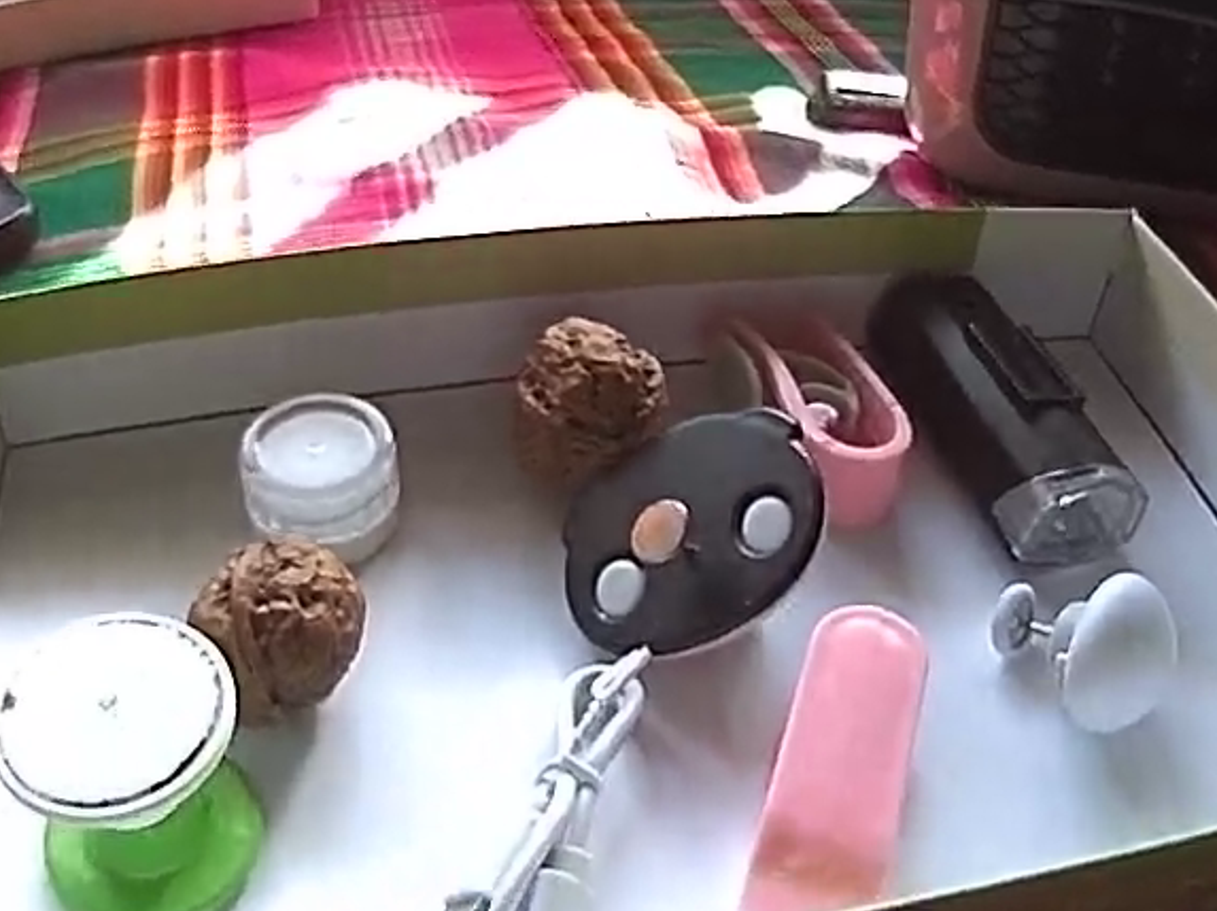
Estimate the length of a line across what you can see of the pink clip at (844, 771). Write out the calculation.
Actual span ≈ 1.8 cm
Opposite edges: (777, 756), (906, 785)
Span in the image = √((906 − 777)² + (785 − 756)²) = 132 px
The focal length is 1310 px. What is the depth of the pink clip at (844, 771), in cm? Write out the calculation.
Depth = focal length × actual span ÷ span in the image = 1310 × 1.8 ÷ 132 = 17.9 cm
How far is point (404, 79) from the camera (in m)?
0.348
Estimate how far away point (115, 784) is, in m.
0.149
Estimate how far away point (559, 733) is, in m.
0.202
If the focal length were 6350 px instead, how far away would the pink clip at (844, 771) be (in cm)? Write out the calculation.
Depth = focal length × actual span ÷ span in the image = 6350 × 1.8 ÷ 132 = 86.6 cm
